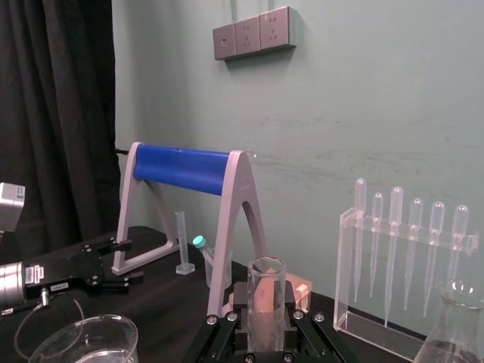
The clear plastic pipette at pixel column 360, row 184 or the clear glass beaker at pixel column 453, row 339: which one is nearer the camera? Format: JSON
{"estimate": "clear glass beaker"}
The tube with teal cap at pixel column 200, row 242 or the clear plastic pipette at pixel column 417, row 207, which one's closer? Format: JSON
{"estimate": "clear plastic pipette"}
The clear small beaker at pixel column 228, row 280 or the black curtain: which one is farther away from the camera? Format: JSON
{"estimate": "black curtain"}
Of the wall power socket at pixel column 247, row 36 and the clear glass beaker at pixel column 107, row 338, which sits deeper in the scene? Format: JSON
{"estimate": "wall power socket"}
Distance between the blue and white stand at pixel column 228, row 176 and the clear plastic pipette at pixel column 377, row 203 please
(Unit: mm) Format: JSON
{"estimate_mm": 213}
